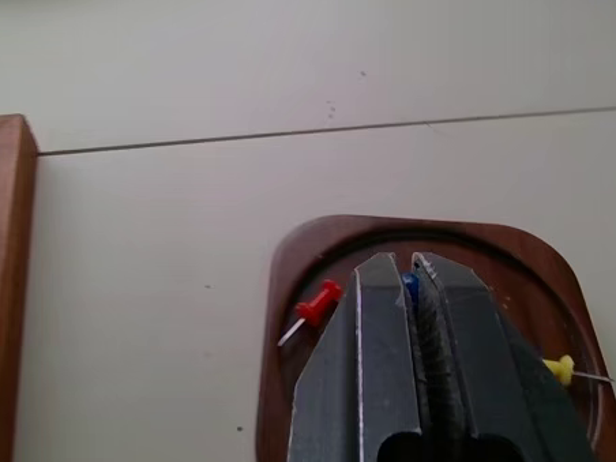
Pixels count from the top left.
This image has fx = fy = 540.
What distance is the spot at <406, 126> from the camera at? The camera is 0.228 m from the spot at <406, 126>.
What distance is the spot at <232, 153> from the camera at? The camera is 0.208 m from the spot at <232, 153>.
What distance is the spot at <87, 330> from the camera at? The camera is 0.158 m from the spot at <87, 330>.
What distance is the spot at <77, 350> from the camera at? The camera is 0.154 m from the spot at <77, 350>.
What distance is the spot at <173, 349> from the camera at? The camera is 0.158 m from the spot at <173, 349>.
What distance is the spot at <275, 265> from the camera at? The camera is 0.169 m from the spot at <275, 265>.
